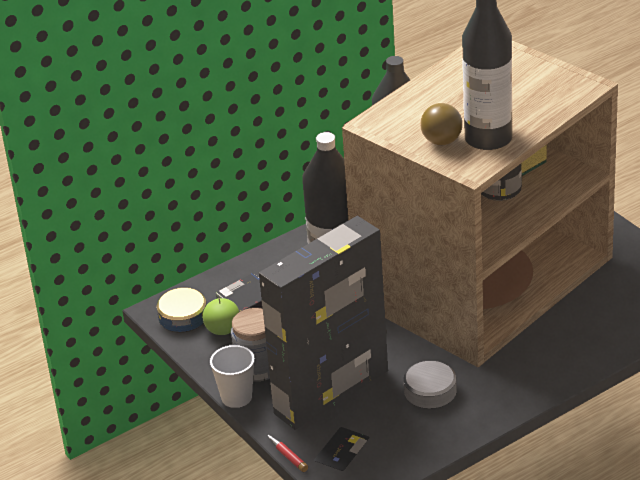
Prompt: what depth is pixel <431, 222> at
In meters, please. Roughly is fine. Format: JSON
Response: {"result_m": 3.1}

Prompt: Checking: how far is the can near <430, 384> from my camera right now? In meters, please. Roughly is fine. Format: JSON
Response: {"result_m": 3.2}

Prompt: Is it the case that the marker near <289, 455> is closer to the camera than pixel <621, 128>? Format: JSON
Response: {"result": true}

